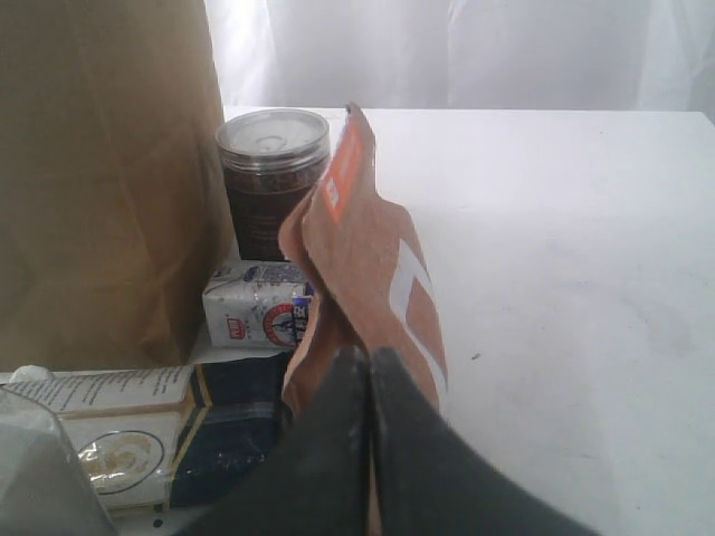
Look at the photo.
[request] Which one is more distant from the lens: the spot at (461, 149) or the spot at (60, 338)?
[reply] the spot at (461, 149)
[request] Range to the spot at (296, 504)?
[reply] approx. 65 millimetres
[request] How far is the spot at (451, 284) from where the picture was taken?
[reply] approx. 427 millimetres
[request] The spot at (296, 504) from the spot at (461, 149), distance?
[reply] approx. 609 millimetres
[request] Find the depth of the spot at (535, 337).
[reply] approx. 373 millimetres
